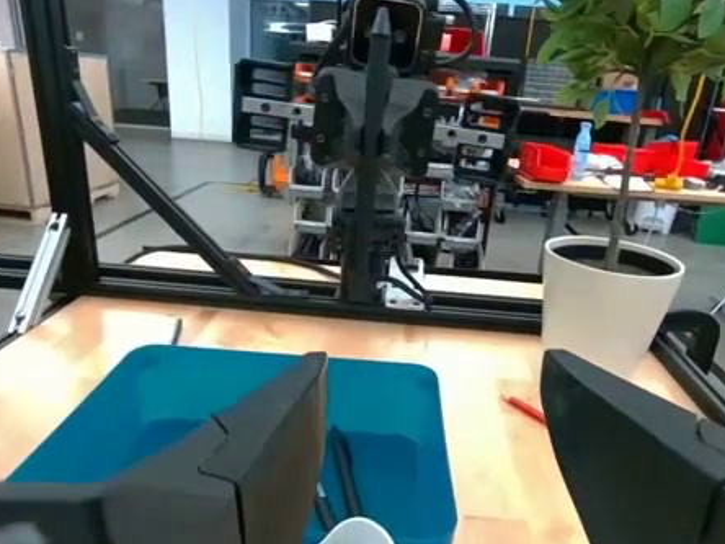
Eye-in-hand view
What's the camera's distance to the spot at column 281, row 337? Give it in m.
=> 0.611 meters
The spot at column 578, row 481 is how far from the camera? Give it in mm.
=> 87 millimeters
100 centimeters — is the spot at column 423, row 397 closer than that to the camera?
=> yep
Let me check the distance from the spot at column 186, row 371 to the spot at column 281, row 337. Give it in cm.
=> 17.6 centimeters
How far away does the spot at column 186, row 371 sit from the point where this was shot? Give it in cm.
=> 44.3 centimeters
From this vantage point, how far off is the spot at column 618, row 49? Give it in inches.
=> 17.9 inches
